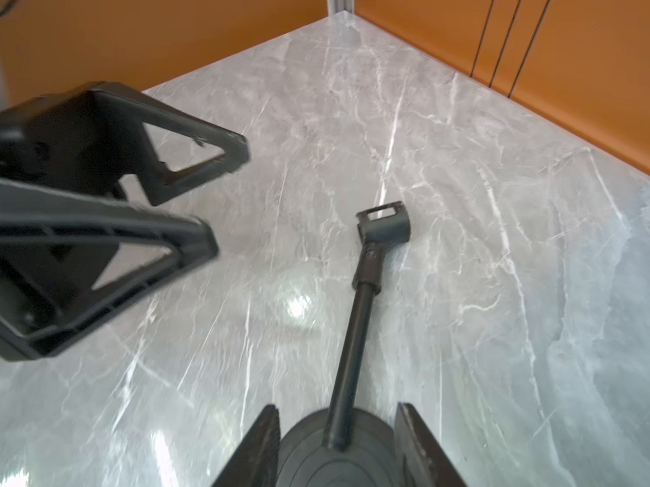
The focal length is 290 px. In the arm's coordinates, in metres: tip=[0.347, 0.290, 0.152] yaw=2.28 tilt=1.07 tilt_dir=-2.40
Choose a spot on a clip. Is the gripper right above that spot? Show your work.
Clip: pixel (385, 222)
Going straight down, the gripper lands at: (351, 446)
Error right in the image ≈ 0.034 m
Error up in the image ≈ 0.166 m
Image right, in the arm's axes = (cos(yaw), sin(yaw)) = (cos(2.28), sin(2.28)) = (-0.651, 0.759)
Image up, in the arm's axes = (-sin(yaw), cos(yaw)) = (-0.759, -0.651)
Move = error right × image right + error up × image up = 0.034 × (-0.651, 0.759) + 0.166 × (-0.759, -0.651) = (-0.148, -0.082) m
Goal = tip + move = (0.347, 0.290) + (-0.148, -0.082) = (0.199, 0.208) m
Distance to move = √((-0.148)² + (-0.082)²) = 0.169 m
Lined up (within 0.02 m)? 0.169 ≥ 0.02, so no
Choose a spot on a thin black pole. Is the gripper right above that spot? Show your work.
Thin black pole: pixel (353, 341)
Going straight down, the gripper lands at: (351, 446)
Error right in the image ≈ 0.003 m
Error up in the image ≈ 0.062 m
Image right, in the arm's axes = (cos(yaw), sin(yaw)) = (cos(2.28), sin(2.28)) = (-0.651, 0.759)
Image up, in the arm's axes = (-sin(yaw), cos(yaw)) = (-0.759, -0.651)
Move = error right × image right + error up × image up = 0.003 × (-0.651, 0.759) + 0.062 × (-0.759, -0.651) = (-0.049, -0.038) m
Goal = tip + move = (0.347, 0.290) + (-0.049, -0.038) = (0.298, 0.252) m
Distance to move = √((-0.049)² + (-0.038)²) = 0.062 m
Lined up (within 0.02 m)? 0.062 ≥ 0.02, so no
